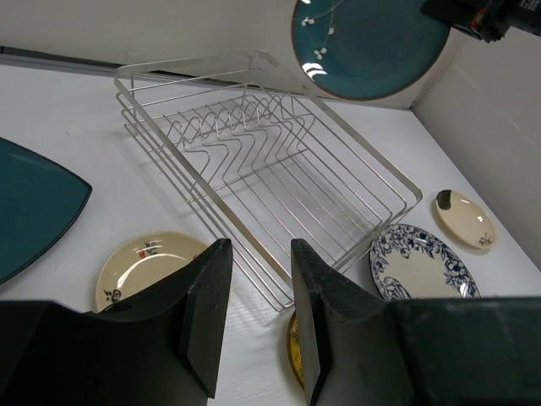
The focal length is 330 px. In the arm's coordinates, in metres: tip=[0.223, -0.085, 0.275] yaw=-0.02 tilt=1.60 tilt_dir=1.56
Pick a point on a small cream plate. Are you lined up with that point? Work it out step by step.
Small cream plate: pixel (149, 257)
Spot straight below the gripper: (179, 382)
Gap right in the picture ≈ -0.063 m
Gap up in the picture ≈ 0.138 m
Picture right, in the arm's axes = (cos(yaw), sin(yaw)) = (cos(-0.02), sin(-0.02)) = (1.000, -0.020)
Picture up, in the arm's axes = (-sin(yaw), cos(yaw)) = (0.020, 1.000)
Move = gap right × picture right + gap up × picture up = -0.063 × (1.000, -0.020) + 0.138 × (0.020, 1.000) = (-0.060, 0.139) m
Goal = tip + move = (0.223, -0.085) + (-0.060, 0.139) = (0.163, 0.054) m
Length of the move = √((-0.060)² + 0.139²) = 0.151 m
Lined up (within 0.02 m)? 0.151 ≥ 0.02, so no
